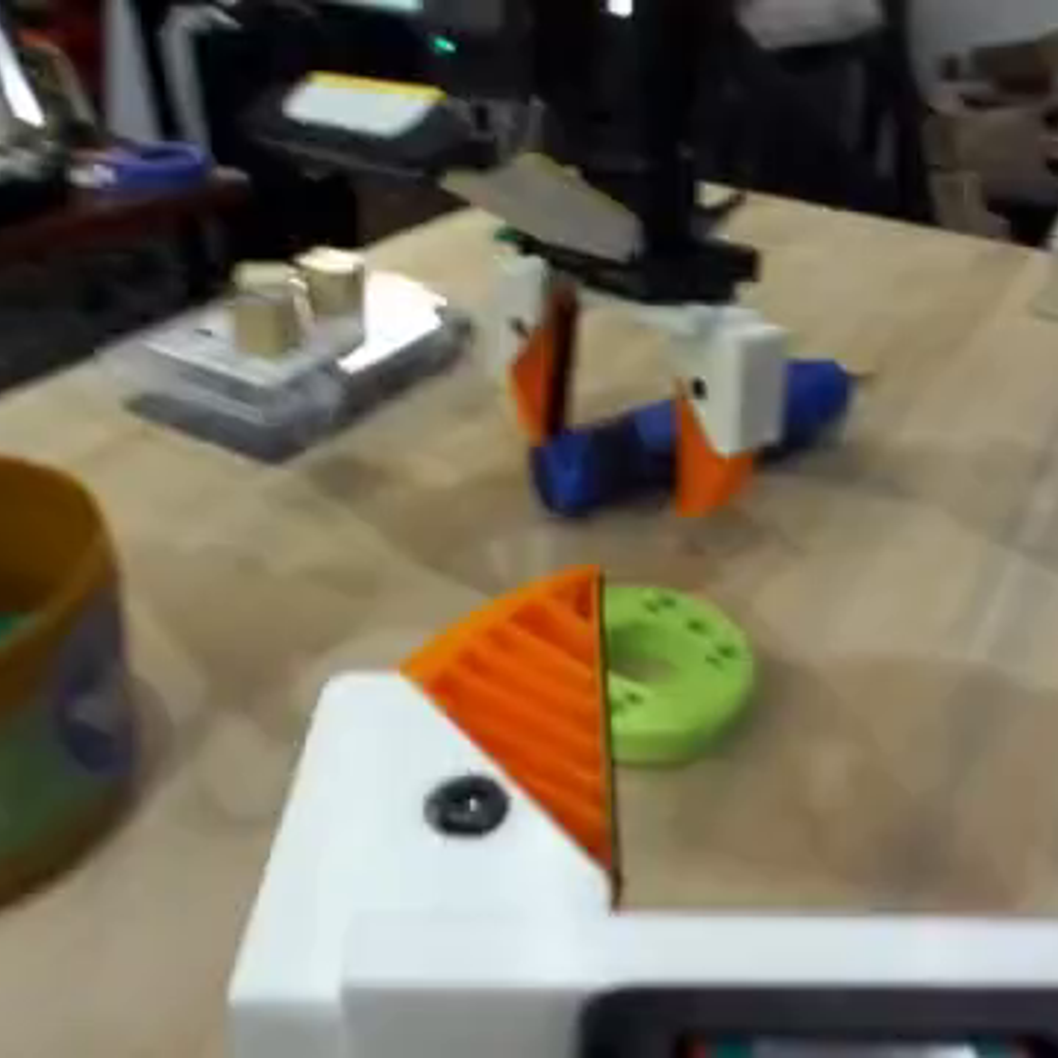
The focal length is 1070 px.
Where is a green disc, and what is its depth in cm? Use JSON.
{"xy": [680, 659], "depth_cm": 46.7}
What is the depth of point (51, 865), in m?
0.393
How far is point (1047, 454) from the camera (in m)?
0.676
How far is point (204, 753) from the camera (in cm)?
44.8
